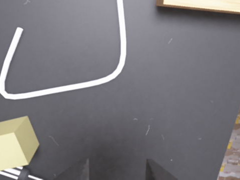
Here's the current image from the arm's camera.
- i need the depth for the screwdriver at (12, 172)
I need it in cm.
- The range from the camera to the screwdriver at (12, 172) is 23.7 centimetres.
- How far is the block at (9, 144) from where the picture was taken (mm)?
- Looking through the camera, the block at (9, 144) is about 199 millimetres away.
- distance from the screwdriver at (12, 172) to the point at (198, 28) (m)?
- As the crow flies, the screwdriver at (12, 172) to the point at (198, 28) is 0.246 metres.
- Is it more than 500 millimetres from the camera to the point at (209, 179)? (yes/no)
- No.
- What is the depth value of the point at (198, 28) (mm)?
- Measured from the camera, the point at (198, 28) is 208 millimetres away.
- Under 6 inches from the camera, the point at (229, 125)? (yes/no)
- No.
